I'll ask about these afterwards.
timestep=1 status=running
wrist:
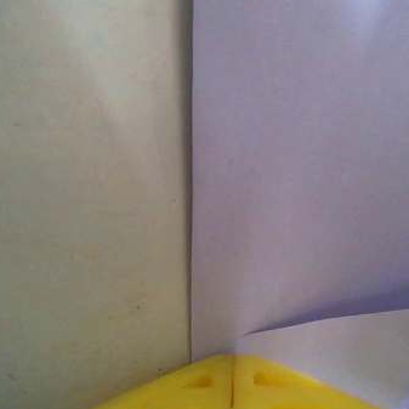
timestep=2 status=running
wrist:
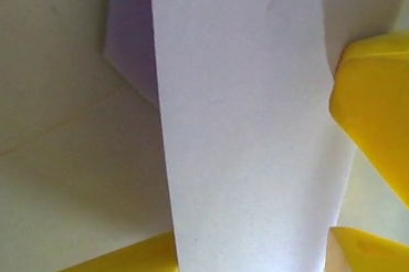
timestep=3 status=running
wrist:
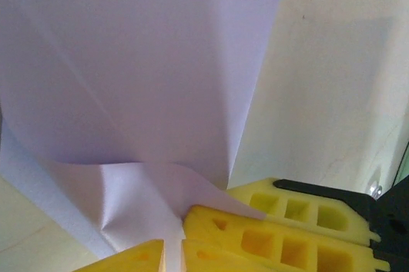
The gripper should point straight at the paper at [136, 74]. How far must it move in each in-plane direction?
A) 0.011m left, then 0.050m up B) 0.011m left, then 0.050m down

A) 0.011m left, then 0.050m up

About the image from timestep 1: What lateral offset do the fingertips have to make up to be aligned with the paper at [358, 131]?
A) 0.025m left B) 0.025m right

B) 0.025m right

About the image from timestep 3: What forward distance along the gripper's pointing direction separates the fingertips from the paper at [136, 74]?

0.025m

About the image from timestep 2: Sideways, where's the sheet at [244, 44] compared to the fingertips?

0.004m left

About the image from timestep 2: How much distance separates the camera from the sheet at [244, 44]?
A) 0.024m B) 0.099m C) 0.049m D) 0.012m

B) 0.099m

